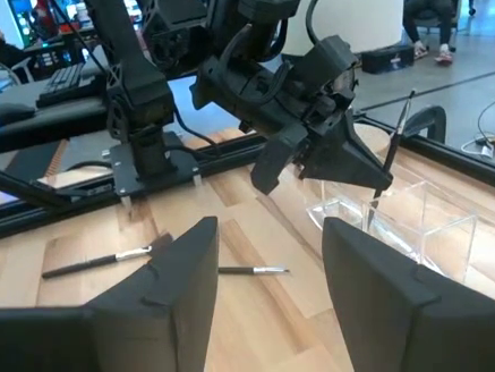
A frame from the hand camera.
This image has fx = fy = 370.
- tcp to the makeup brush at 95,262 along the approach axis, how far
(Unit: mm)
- The makeup brush at 95,262 is 255 millimetres ahead.
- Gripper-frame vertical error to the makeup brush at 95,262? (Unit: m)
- The gripper should go 0.187 metres down.
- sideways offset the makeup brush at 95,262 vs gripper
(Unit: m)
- 0.173 metres to the left.
